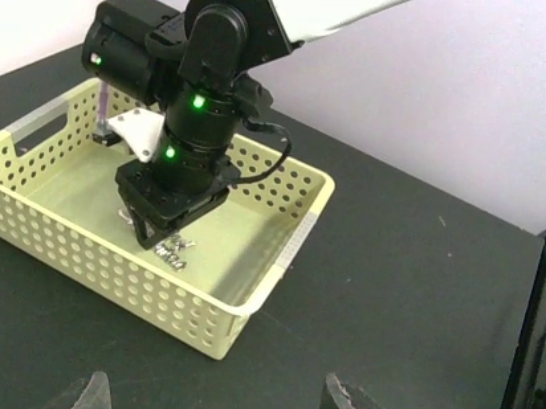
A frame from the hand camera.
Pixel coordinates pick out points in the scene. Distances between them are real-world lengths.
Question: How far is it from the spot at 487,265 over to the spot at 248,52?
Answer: 41.3 centimeters

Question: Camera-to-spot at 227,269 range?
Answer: 51.1 centimeters

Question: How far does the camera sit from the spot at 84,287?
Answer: 45.5 centimeters

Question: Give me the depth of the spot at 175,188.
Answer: 42.7 centimeters

